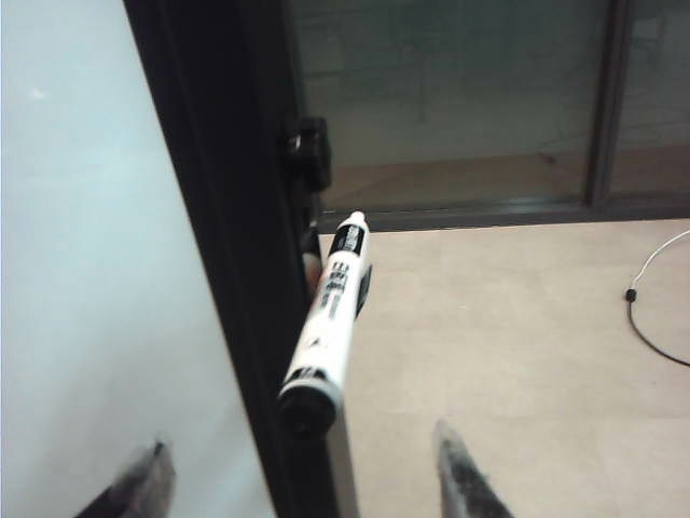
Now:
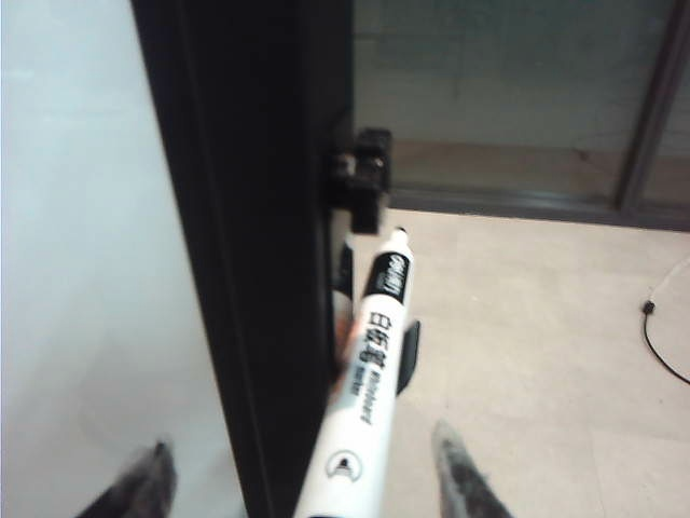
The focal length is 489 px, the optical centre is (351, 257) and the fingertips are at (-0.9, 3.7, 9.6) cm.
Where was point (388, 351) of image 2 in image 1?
[346, 284]
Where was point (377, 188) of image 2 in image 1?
[317, 154]
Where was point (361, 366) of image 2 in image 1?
[327, 293]
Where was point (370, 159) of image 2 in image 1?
[311, 136]
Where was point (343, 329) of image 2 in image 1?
[313, 276]
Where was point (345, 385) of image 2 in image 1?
[316, 304]
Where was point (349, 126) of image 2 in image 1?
[295, 116]
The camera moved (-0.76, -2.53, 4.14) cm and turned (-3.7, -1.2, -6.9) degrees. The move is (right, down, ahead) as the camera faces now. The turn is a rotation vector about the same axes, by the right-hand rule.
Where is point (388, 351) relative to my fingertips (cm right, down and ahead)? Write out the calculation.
Same point in image 1: (346, 284)
Lens distortion: small
Without the rotation = (346, 284) rotated by (3.7, 1.2, 6.9) degrees = (355, 252)
Disparity in y = 252 − 351 = -99 px
Pixels from centre = 252 − 257 = -5 px
Depth = (focal length × move down − pixels from centre × move ahead) ÷ disparity = (489 × (-2.53) − (-5) × 4.14) ÷ (-99) = (-1237.17 − (-20.7)) ÷ (-99) = -1216.47 ÷ (-99) = 12.3 cm
Right of the camera = (x − centre x) × depth ÷ focal length = (388 − 351) × 12.3 ÷ 489 = 0.9 cm
Down from the camera = (y − centre y) × depth ÷ focal length = (351 − 257) × 12.3 ÷ 489 = 2.4 cm
Offset = (right, down, depth) − fingertips = (0.9, 2.4, 12.3) − (-0.9, 3.7, 9.6) = (1.8, -1.3, 2.7) cm
Would the fingertips close on that exact spot? no
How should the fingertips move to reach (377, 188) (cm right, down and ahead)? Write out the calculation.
Same point in image 1: (317, 154)
Lens distortion: small
Without the rotation = (317, 154) rotated by (3.7, 1.2, 6.9) degrees = (342, 118)
Disparity in y = 118 − 188 = -70 px
Pixels from centre = 118 − 257 = -139 px
Depth = (focal length × move down − pixels from centre × move ahead) ÷ disparity = (489 × (-2.53) − (-139) × 4.14) ÷ (-70) = (-1237.17 − (-575.46)) ÷ (-70) = -661.71 ÷ (-70) = 9.5 cm
Right of the camera = (x − centre x) × depth ÷ focal length = (377 − 351) × 9.5 ÷ 489 = 0.5 cm
Down from the camera = (y − centre y) × depth ÷ focal length = (188 − 257) × 9.5 ÷ 489 = -1.3 cm
Offset = (right, down, depth) − fingertips = (0.5, -1.3, 9.5) − (-0.9, 3.7, 9.6) = (1.4, -5.0, -0.1) cm
Would the fingertips close on that exact spot? no
